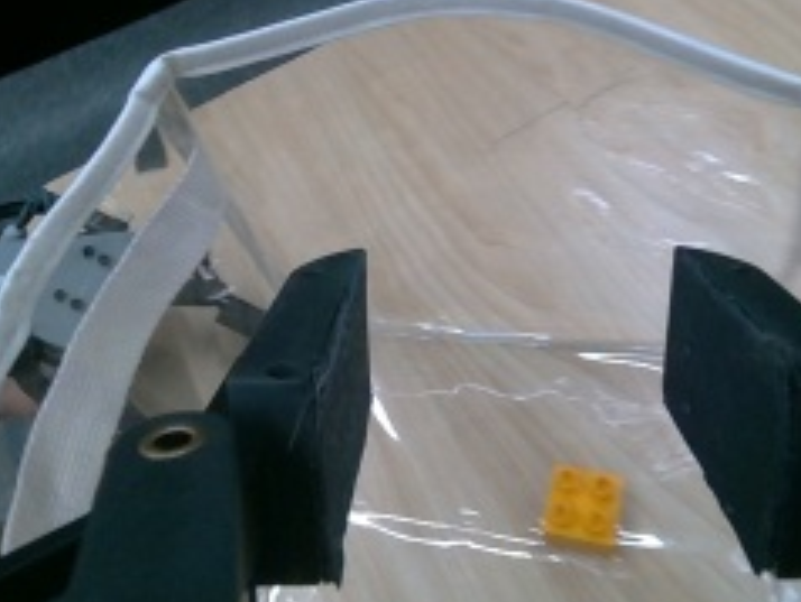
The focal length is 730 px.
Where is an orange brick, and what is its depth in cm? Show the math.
Location: (580, 502)
Endpoints: (582, 469), (582, 546)
Size in the image = 546 - 469 = 77 px
Physical size ~ 3.2 cm
Distance from the camera = focal length * physical size / size in the image = 730 * 3.2 / 77 = 30.3 cm
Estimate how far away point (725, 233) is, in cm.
40.7
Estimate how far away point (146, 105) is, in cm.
22.5
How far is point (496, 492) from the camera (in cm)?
35.1
